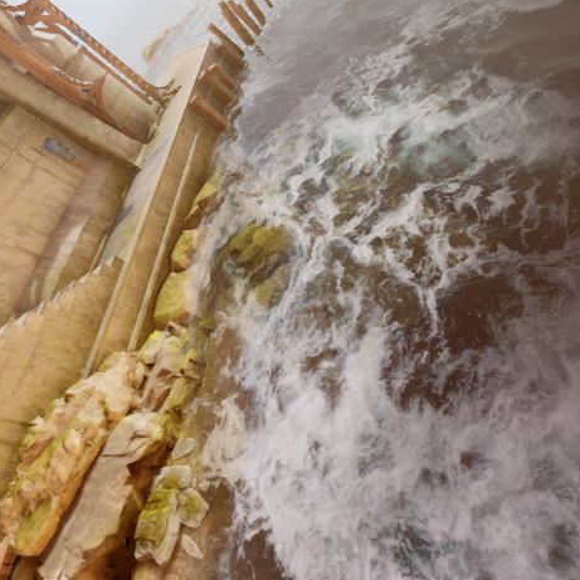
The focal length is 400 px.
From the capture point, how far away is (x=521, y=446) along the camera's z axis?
449 centimetres

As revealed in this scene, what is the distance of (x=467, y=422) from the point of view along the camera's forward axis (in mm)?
5001

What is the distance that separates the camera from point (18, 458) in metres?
7.69

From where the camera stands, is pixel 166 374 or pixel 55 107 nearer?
pixel 166 374

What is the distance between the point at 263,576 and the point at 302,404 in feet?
7.87

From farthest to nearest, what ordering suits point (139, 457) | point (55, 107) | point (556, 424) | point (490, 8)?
point (55, 107) > point (490, 8) > point (139, 457) > point (556, 424)

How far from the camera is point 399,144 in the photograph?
8.20m

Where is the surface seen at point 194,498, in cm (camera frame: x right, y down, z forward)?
(-160, 354, 712)

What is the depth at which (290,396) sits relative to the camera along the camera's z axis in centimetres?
700

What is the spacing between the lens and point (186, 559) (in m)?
6.70

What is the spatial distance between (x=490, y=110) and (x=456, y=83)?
5.31ft

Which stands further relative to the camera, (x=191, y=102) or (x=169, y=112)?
(x=169, y=112)

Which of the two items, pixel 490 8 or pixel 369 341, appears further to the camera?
pixel 490 8

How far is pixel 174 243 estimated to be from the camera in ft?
38.4

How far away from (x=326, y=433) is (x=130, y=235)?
807 cm

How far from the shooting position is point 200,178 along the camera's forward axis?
13451mm

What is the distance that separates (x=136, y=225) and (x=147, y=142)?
5.63m

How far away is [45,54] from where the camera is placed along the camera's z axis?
13644mm

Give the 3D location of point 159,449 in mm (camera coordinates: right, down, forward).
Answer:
(-2434, 2992, 7883)

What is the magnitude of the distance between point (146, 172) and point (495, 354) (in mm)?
12098

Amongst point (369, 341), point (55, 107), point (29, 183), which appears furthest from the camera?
point (55, 107)

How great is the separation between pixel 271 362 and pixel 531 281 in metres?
4.57

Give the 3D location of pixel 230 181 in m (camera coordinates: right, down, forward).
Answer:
(-1.91, -3.59, 13.32)
